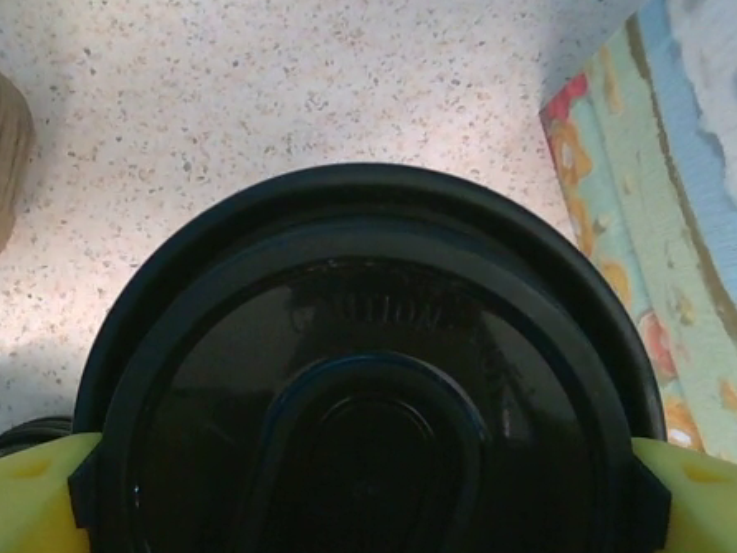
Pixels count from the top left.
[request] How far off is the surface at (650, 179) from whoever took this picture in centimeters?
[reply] 25.9 centimeters
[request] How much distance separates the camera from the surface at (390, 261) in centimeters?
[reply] 8.4 centimeters
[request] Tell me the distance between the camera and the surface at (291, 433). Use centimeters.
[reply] 8.3 centimeters
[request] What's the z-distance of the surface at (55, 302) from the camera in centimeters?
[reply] 32.4 centimeters
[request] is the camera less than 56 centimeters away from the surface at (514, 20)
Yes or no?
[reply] yes
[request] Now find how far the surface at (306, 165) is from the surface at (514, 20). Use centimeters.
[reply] 14.7 centimeters
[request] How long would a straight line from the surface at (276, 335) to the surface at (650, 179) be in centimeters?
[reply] 22.0 centimeters
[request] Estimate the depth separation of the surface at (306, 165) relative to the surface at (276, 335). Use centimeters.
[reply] 25.7 centimeters
